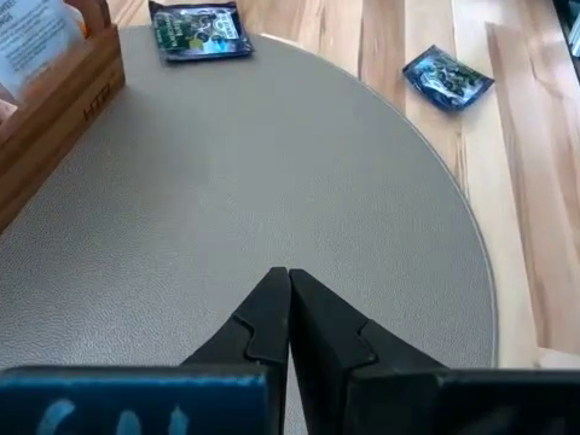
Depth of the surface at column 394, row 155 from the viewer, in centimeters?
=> It's about 30.7 centimeters away.
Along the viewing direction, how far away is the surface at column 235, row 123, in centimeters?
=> Depth: 28.5 centimeters.
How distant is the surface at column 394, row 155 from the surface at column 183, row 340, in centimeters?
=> Just about 20.4 centimeters.
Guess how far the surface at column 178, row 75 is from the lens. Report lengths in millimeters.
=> It's roughly 294 millimeters from the lens.
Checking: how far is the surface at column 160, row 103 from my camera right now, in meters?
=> Depth: 0.278 meters.
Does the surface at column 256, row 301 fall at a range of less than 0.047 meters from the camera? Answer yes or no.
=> No.
